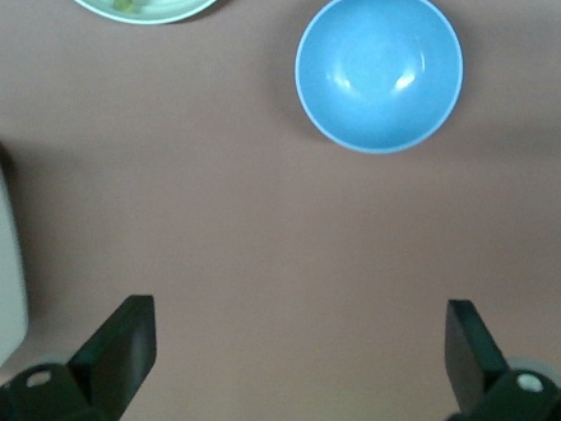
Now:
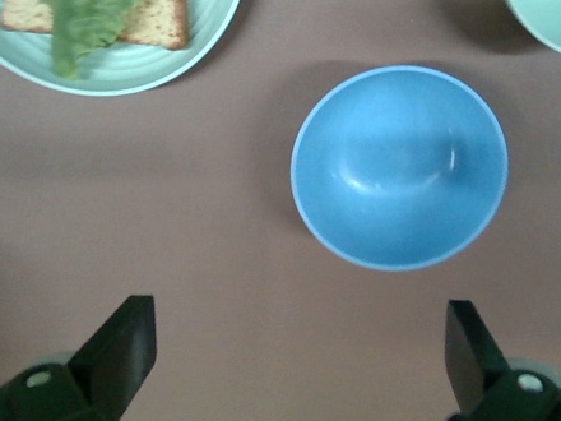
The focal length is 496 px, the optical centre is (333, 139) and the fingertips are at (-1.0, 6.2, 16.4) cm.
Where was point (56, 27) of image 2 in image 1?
out of view
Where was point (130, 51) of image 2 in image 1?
out of view
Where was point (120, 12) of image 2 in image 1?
out of view
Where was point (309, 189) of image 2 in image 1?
[311, 89]
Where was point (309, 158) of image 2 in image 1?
[309, 64]
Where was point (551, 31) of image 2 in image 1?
out of view
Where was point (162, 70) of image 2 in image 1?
[196, 3]
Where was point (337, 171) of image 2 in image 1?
[331, 74]
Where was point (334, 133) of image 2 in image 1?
[328, 43]
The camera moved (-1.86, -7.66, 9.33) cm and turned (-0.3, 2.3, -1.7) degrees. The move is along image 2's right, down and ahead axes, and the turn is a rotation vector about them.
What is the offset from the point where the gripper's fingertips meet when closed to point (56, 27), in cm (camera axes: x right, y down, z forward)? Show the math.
In image 1: out of view, so can't triangulate
Depth: about 29.8 cm
Right of the camera: about -16.8 cm
Down from the camera: about -6.8 cm
From the fingertips = (right, down, depth) - fingertips = (-16.8, -6.8, 29.8) - (-1.0, 6.2, 16.4) = (-15.8, -13.0, 13.4) cm
Would closing now pinch that exact spot? no
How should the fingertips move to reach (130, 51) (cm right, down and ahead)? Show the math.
In image 1: out of view, so can't triangulate
Depth: about 32.8 cm
Right of the camera = (x - centre x) * depth / focal length = (130 - 333) * 32.8 / 496 = -13.4 cm
Down from the camera = (y - centre y) * depth / focal length = (51 - 139) * 32.8 / 496 = -5.8 cm
From the fingertips = (right, down, depth) - fingertips = (-13.4, -5.8, 32.8) - (-1.0, 6.2, 16.4) = (-12.4, -12.0, 16.4) cm
Would closing now pinch that exact spot? no
